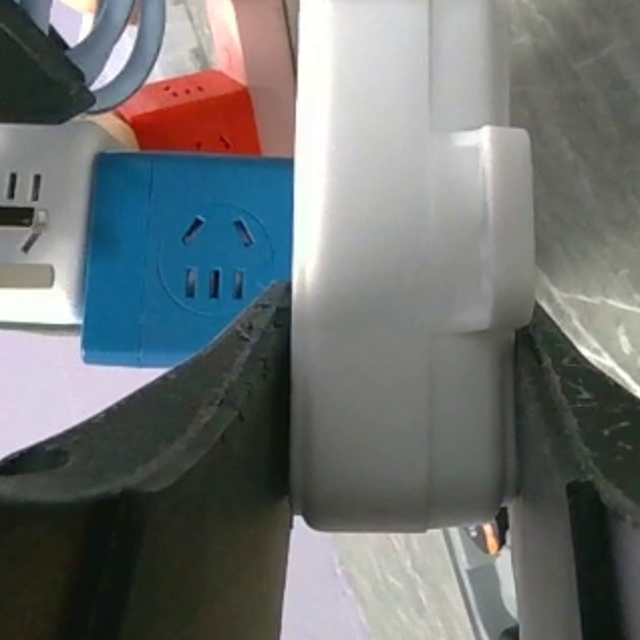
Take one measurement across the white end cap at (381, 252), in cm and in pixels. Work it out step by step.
Actual size ~ 3.2 cm
Endpoints: (292, 252), (534, 252)
Apparent size = 534 - 292 = 242 px
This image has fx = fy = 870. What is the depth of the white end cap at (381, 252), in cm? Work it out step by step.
Distance = focal length * actual size / apparent size = 870 * 3.2 / 242 = 11.5 cm
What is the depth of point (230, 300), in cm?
22.8
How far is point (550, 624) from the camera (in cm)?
8.2
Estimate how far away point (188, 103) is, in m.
0.42
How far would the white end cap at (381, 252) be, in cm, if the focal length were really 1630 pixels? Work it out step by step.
Distance = focal length * actual size / apparent size = 1630 * 3.2 / 242 = 21.6 cm
